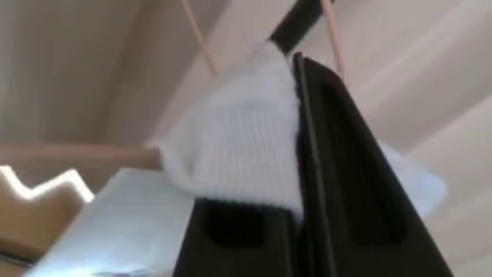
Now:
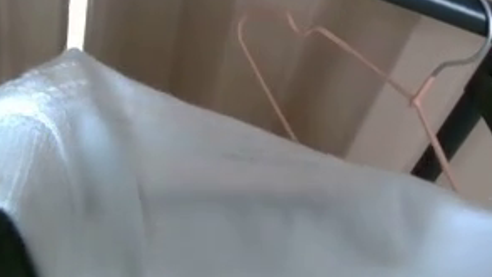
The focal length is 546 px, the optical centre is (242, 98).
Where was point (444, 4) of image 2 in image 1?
out of view
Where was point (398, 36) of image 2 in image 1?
out of view
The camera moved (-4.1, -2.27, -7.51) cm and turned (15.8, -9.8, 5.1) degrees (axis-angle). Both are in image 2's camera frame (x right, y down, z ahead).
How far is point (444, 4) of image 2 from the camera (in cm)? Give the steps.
Match in image 1: out of view, so can't triangulate
Estimated depth: about 33.8 cm
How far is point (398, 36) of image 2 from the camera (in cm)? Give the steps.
Match in image 1: out of view, so can't triangulate
Estimated depth: about 64.2 cm
